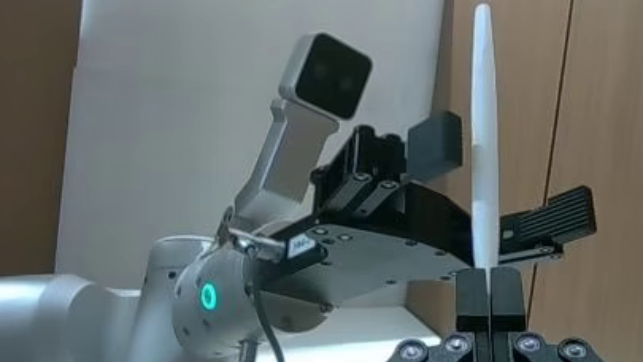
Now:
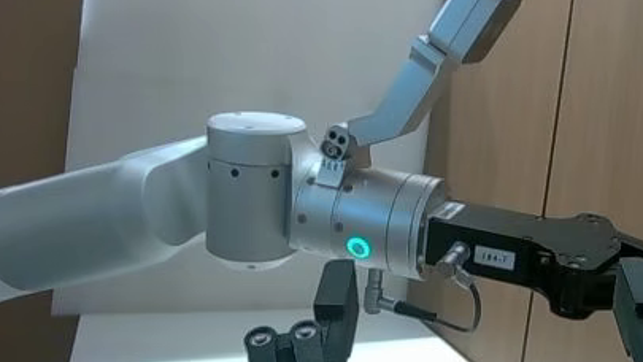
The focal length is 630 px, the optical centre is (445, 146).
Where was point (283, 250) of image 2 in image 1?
moved
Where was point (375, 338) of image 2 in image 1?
[373, 339]
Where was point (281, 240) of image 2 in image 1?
moved
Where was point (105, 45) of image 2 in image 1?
[104, 44]
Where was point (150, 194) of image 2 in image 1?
moved
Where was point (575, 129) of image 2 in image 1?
[574, 130]
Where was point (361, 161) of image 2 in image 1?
moved
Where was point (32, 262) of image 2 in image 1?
moved
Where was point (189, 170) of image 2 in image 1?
moved
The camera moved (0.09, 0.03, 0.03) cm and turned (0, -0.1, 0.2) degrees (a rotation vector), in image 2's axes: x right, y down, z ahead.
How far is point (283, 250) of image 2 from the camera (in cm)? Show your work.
In image 1: it moved, so can't triangulate
Depth ≈ 40.2 cm
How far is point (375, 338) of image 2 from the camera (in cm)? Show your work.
In image 1: (373, 339)
Lens distortion: small
With the camera's turn undone = (373, 339) rotated by (0, 0.1, -0.2) degrees = (375, 339)
Parallax in y = 339 − 338 = 1 px, too small to triangulate
Depth ≈ 89.2 cm
